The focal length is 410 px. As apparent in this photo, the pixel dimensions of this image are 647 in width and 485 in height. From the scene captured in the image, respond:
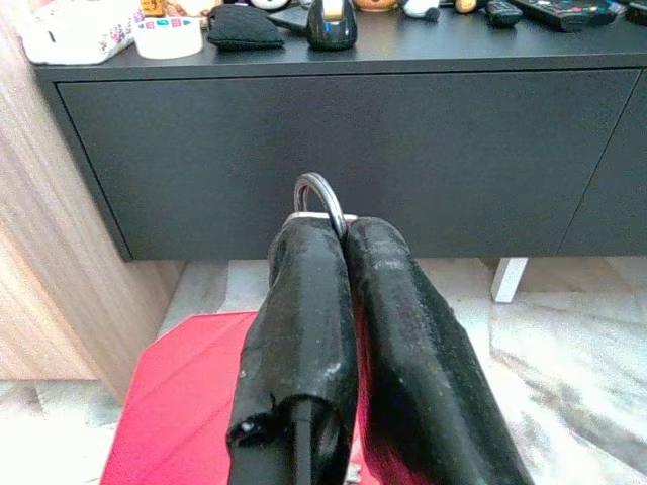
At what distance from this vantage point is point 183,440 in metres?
0.256

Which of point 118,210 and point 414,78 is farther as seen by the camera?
point 118,210

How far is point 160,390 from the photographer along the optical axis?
286mm

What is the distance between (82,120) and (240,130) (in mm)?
220

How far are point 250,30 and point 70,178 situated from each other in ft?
1.126

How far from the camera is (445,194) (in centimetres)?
63.9

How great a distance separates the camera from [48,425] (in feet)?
2.413

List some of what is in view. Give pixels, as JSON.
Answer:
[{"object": "silver key ring", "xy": [315, 190]}]

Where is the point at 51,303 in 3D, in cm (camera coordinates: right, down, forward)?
(-38.3, 9.5, 57.2)

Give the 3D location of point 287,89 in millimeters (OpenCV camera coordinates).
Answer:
(-46, -195, 540)

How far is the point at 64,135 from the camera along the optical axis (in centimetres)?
58.5

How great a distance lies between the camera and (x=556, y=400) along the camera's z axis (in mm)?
741

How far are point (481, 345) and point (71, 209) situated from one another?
0.789 m

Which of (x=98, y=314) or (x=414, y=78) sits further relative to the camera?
(x=98, y=314)

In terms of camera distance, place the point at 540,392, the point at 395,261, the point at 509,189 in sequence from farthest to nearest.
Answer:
the point at 540,392 → the point at 509,189 → the point at 395,261

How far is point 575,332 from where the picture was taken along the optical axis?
33.35 inches

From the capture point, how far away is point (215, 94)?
54.6 centimetres

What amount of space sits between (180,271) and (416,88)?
0.708 m
